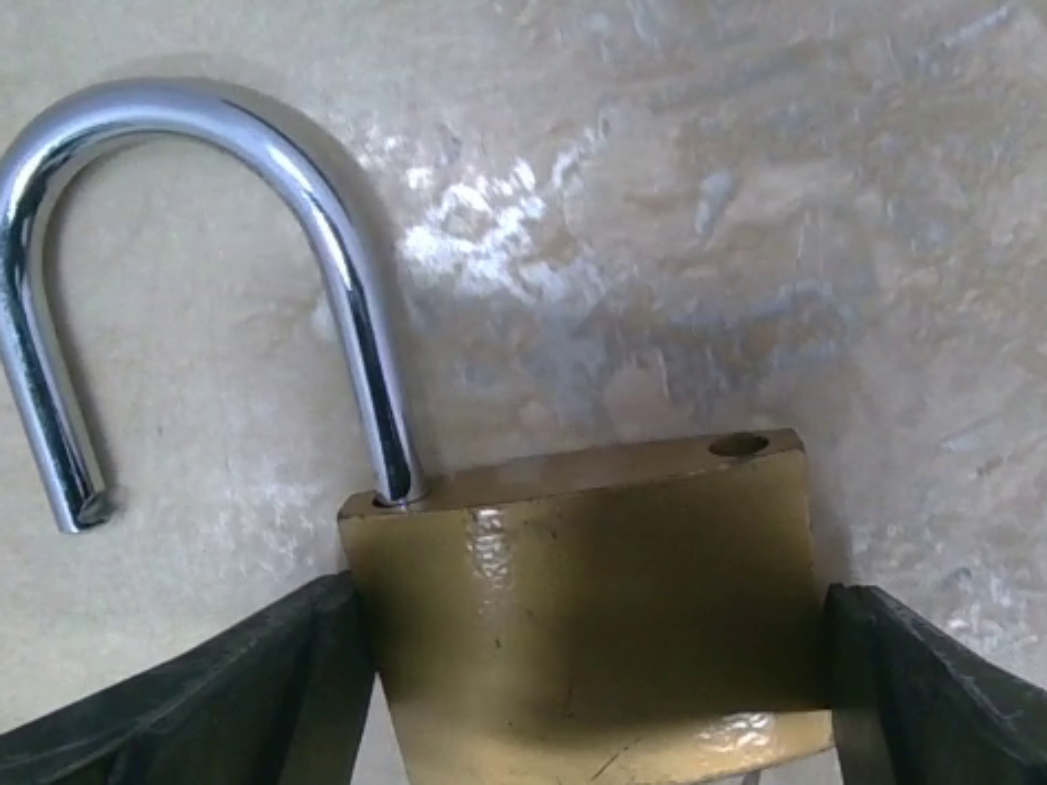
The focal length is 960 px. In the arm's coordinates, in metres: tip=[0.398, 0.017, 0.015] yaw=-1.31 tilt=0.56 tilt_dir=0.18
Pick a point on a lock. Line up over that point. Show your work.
Lock: at (586, 586)
Where the gripper would land: (601, 599)
Gap right in the image ≈ -0.002 m
Gap up in the image ≈ 0.010 m
Image right, in the arm's axes = (cos(yaw), sin(yaw)) = (cos(-1.31), sin(-1.31)) = (0.258, -0.966)
Image up, in the arm's axes = (-sin(yaw), cos(yaw)) = (0.966, 0.258)
Move = gap right * image right + gap up * image up = -0.002 * (0.258, -0.966) + 0.010 * (0.966, 0.258) = (0.009, 0.005) m
Target = tip + move = (0.398, 0.017) + (0.009, 0.005) = (0.407, 0.022) m
Length of the move = sqrt(0.009^2 + 0.005^2) = 0.010 m
Lined up already (within 0.02 m)? 0.010 < 0.02, so yes
